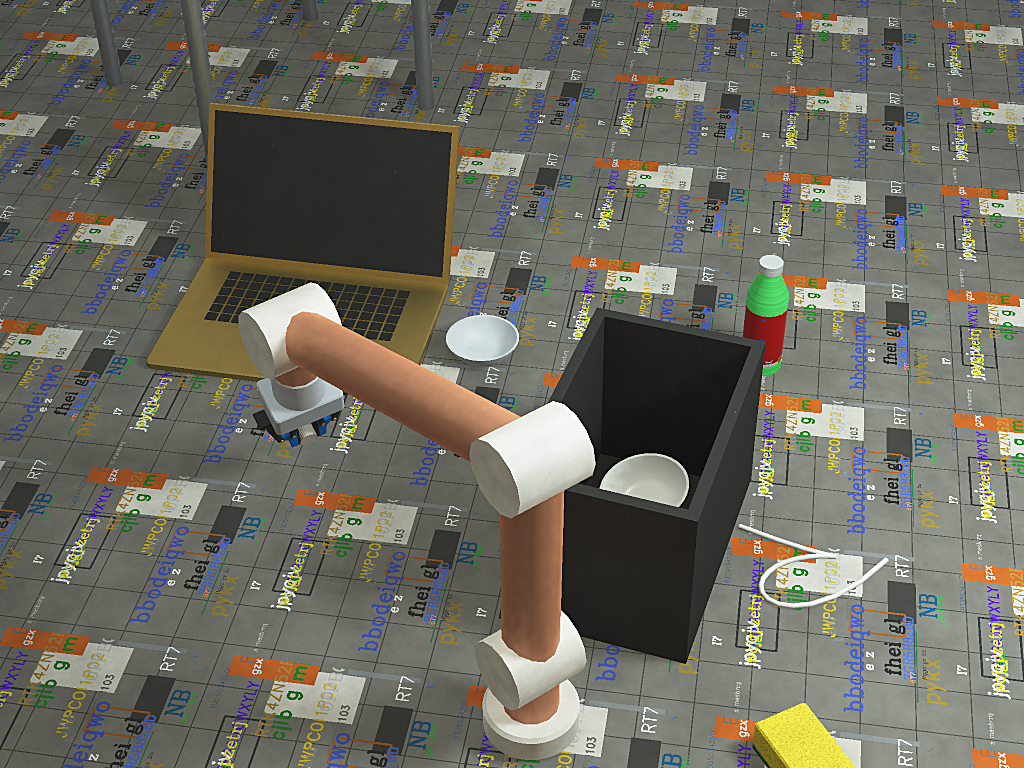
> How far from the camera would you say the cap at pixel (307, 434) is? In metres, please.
About 1.9 m.
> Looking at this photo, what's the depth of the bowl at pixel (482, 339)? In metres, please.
About 2.2 m.
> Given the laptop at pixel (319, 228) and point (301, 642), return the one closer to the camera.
Point (301, 642).
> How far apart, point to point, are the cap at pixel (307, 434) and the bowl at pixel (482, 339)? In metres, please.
About 0.4 m.
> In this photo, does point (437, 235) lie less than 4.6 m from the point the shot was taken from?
Yes.
